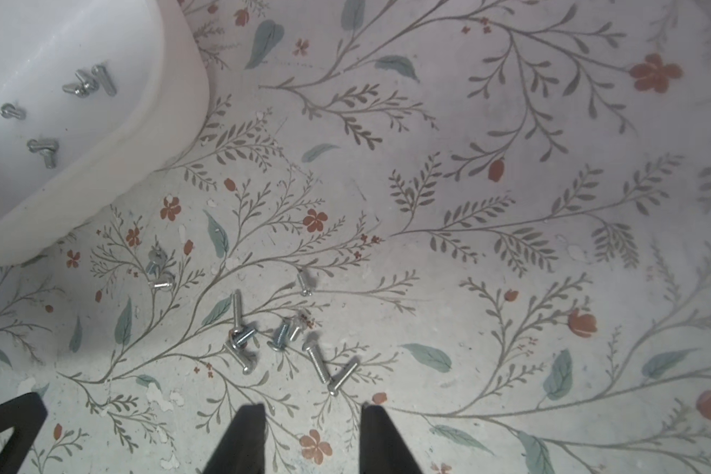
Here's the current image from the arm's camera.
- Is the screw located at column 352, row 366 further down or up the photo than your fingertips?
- up
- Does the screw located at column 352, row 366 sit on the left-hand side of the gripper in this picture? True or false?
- false
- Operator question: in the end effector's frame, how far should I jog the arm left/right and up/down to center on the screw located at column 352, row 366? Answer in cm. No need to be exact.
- right: 2 cm and down: 7 cm
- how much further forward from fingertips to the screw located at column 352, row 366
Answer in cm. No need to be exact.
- 9 cm
